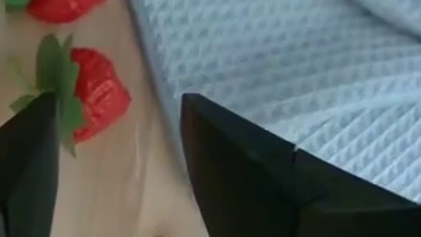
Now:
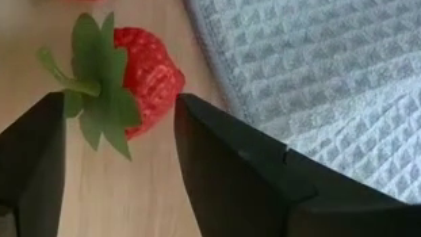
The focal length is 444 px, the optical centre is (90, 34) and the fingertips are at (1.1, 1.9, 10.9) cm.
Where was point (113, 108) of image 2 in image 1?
[65, 113]
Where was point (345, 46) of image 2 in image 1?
[267, 82]
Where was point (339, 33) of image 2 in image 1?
[262, 70]
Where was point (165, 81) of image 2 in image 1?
[110, 95]
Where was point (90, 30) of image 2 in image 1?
[52, 48]
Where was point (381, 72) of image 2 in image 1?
[292, 105]
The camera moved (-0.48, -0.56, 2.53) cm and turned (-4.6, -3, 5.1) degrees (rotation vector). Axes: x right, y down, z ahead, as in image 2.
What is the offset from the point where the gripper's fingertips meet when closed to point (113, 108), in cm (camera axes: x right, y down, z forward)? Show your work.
Match in image 1: (65, 113)
Lens distortion: small
Corrected for the turn = (65, 113) rotated by (4.6, 3, -5.1) degrees = (94, 77)
Disparity in y = 77 - 108 = -31 px
Pixels from centre = 77 - 34 = 43 px
Depth = (focal length * move down - pixels from centre * move ahead) / disparity = (444 * (-0.56) - 43 * 2.53) / (-31) = (-248.64 - 108.79) / (-31) = -357.43 / (-31) = 11.5 cm
Right of the camera = (x - centre x) * depth / focal length = (113 - 90) * 11.5 / 444 = 0.6 cm
Down from the camera = (y - centre y) * depth / focal length = (108 - 34) * 11.5 / 444 = 1.9 cm
From the fingertips = (right, down, depth) - fingertips = (0.6, 1.9, 11.5) - (1.1, 1.9, 10.9) = (-0.5, 0.0, 0.6) cm
Between the fingers? maybe
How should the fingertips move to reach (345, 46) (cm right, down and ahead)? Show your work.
Match in image 1: (267, 82)
Lens distortion: small
Corrected for the turn = (267, 82) rotated by (4.6, 3, -5.1) degrees = (296, 30)
Disparity in x = 296 - 345 = -49 px
Pixels from centre = 296 - 90 = 206 px
Depth = (focal length * move right - pixels from centre * move ahead) / disparity = (444 * (-0.48) - 206 * 2.53) / (-49) = (-213.12 - 521.18) / (-49) = -734.3 / (-49) = 15.0 cm
Right of the camera = (x - centre x) * depth / focal length = (345 - 90) * 15.0 / 444 = 8.6 cm
Down from the camera = (y - centre y) * depth / focal length = (46 - 34) * 15.0 / 444 = 0.4 cm
From the fingertips = (right, down, depth) - fingertips = (8.6, 0.4, 15.0) - (1.1, 1.9, 10.9) = (7.5, -1.5, 4.1) cm
Between the fingers? no
